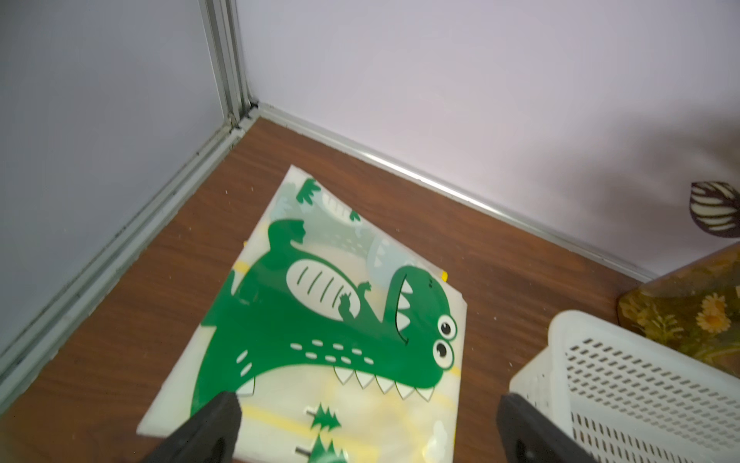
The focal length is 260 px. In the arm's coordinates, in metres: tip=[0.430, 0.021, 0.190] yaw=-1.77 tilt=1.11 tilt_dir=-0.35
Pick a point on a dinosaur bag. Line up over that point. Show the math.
Dinosaur bag: pixel (330, 333)
Where the gripper would land: (323, 423)
Gap right in the picture ≈ -0.003 m
Gap up in the picture ≈ 0.059 m
Picture right, in the arm's axes = (cos(yaw), sin(yaw)) = (cos(-1.77), sin(-1.77)) = (-0.198, -0.980)
Picture up, in the arm's axes = (-sin(yaw), cos(yaw)) = (0.980, -0.198)
Move = gap right × picture right + gap up × picture up = -0.003 × (-0.198, -0.980) + 0.059 × (0.980, -0.198) = (0.058, -0.009) m
Goal = tip + move = (0.430, 0.021) + (0.058, -0.009) = (0.488, 0.012) m
Length of the move = √(0.058² + (-0.009)²) = 0.059 m
Lined up to begin with (within 0.02 m)? 0.059 ≥ 0.02, so no
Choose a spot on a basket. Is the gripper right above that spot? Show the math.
Basket: pixel (646, 406)
Where the gripper would land: (323, 423)
Gap right in the picture ≈ 0.337 m
Gap up in the picture ≈ 0.017 m
Picture right, in the arm's axes = (cos(yaw), sin(yaw)) = (cos(-1.77), sin(-1.77)) = (-0.198, -0.980)
Picture up, in the arm's axes = (-sin(yaw), cos(yaw)) = (0.980, -0.198)
Move = gap right × picture right + gap up × picture up = 0.337 × (-0.198, -0.980) + 0.017 × (0.980, -0.198) = (-0.050, -0.334) m
Goal = tip + move = (0.430, 0.021) + (-0.050, -0.334) = (0.380, -0.313) m
Length of the move = √((-0.050)² + (-0.334)²) = 0.338 m
Lined up (within 0.02 m)? 0.338 ≥ 0.02, so no
